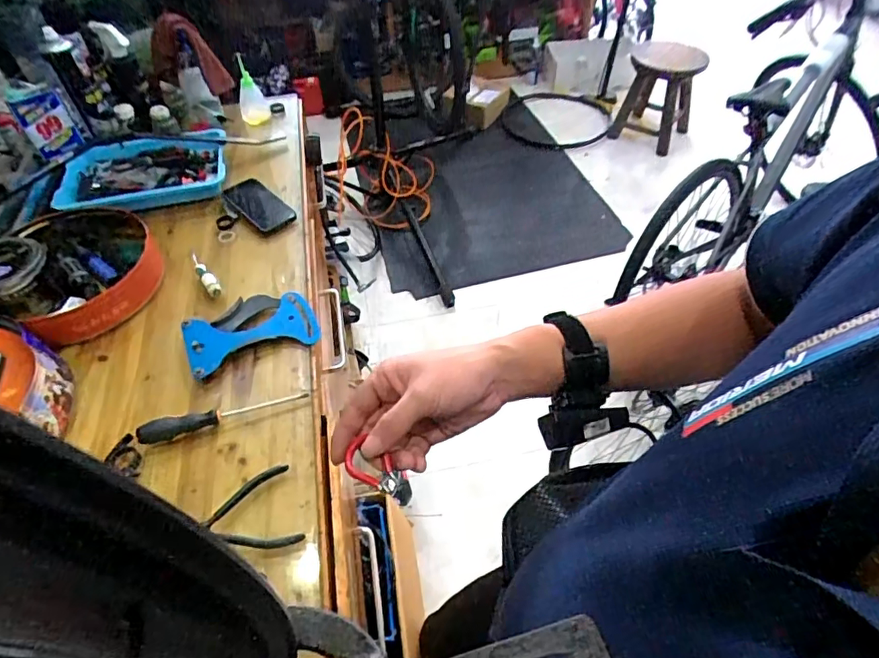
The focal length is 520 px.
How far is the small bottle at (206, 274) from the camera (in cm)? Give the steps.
Edges: (193, 253), (218, 296)
Actual size ≈ 8.5 cm
Size in the image = √((218 - 193)² + (296 - 253)²) = 50 px
Depth = focal length · actual size / size in the image = 520 · 8.5 / 50 = 88.4 cm
